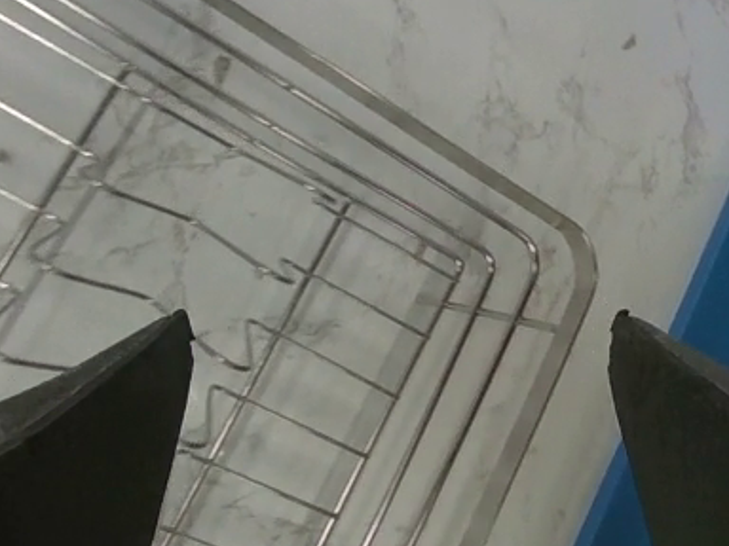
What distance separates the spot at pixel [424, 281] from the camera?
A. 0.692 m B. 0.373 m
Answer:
B
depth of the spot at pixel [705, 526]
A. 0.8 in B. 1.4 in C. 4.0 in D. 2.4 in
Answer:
C
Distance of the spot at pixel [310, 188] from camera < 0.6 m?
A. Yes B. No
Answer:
A
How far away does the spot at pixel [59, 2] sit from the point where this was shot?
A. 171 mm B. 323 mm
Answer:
B
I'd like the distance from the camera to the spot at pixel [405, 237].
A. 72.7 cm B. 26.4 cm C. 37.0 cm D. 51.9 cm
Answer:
C
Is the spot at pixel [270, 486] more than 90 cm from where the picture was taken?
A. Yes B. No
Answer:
B
